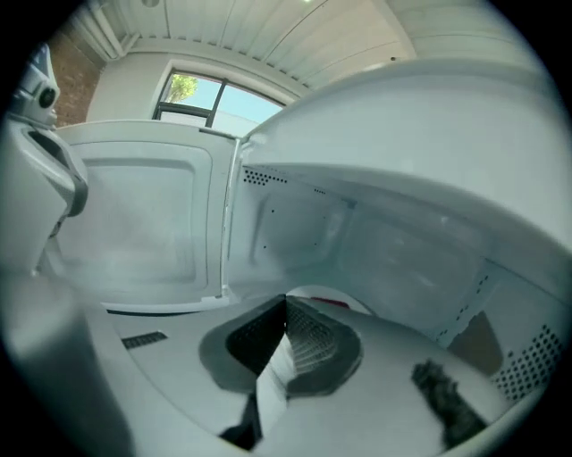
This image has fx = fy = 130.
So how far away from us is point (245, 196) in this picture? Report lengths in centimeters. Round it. roughly 15 cm
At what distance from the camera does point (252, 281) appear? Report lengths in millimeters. roughly 206 mm
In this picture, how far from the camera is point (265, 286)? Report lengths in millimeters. roughly 208 mm
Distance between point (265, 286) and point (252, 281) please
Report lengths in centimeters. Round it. roughly 2 cm
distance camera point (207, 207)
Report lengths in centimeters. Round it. roughly 14 cm
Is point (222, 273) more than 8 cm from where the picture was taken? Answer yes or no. yes
